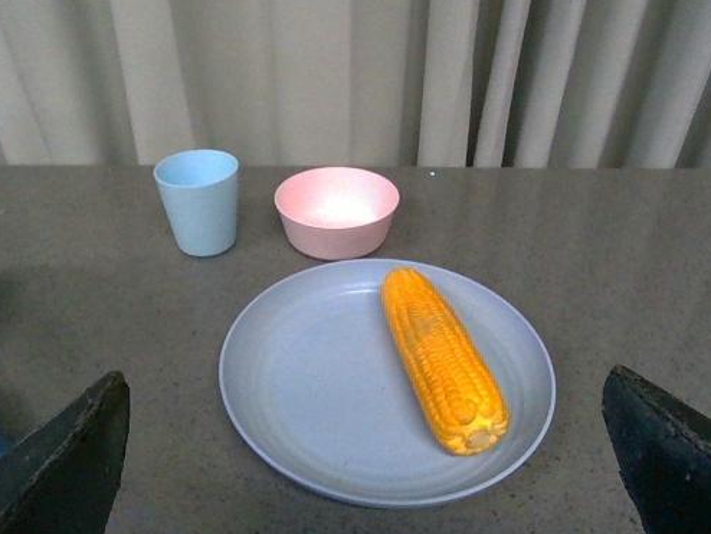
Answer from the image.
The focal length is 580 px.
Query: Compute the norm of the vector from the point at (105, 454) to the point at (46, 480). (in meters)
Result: 0.016 m
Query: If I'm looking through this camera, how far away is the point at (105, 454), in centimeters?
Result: 8.7 cm
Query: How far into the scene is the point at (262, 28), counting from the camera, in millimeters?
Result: 629 mm
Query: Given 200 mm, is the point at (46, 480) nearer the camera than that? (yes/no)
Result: yes
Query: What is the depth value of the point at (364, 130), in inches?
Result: 27.4 in
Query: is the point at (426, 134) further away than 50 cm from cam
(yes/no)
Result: yes
